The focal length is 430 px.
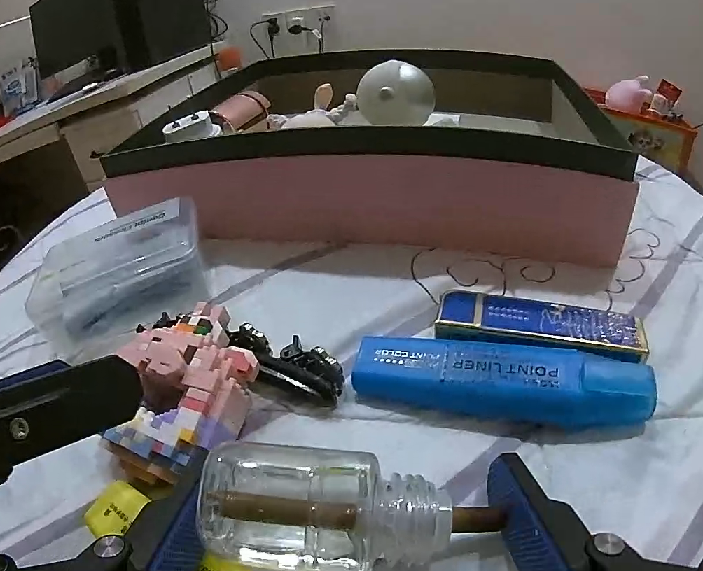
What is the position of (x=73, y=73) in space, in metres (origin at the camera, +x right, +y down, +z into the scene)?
(-1.146, -0.943, 1.376)

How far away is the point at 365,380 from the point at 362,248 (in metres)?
0.085

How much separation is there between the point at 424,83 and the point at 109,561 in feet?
0.786

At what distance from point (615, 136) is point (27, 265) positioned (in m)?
0.366

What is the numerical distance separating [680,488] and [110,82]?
1.400 m

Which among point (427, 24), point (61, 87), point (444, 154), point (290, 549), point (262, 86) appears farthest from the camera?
point (61, 87)

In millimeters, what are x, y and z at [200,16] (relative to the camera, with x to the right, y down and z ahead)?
(-471, -879, 1125)

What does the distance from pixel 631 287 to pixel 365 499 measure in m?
0.157

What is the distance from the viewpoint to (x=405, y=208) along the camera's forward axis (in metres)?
0.192

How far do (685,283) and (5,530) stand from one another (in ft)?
1.016

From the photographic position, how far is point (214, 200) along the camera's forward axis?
21.5cm

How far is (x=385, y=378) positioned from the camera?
0.134 m

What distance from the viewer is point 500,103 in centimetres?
34.3

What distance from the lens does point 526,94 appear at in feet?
1.091

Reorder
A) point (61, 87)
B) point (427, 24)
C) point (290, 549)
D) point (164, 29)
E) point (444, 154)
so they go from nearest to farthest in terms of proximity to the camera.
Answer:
point (290, 549) → point (444, 154) → point (164, 29) → point (427, 24) → point (61, 87)

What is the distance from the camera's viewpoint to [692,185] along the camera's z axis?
2.961 feet

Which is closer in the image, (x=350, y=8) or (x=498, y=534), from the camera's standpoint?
(x=498, y=534)

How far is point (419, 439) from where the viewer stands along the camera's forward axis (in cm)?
12.4

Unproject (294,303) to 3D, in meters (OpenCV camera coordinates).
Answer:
(-0.024, 0.007, 0.179)

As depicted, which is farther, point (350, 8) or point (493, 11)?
point (350, 8)

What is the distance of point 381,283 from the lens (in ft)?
0.602

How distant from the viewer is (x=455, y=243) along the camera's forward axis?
19.7 cm

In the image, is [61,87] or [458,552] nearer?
[458,552]
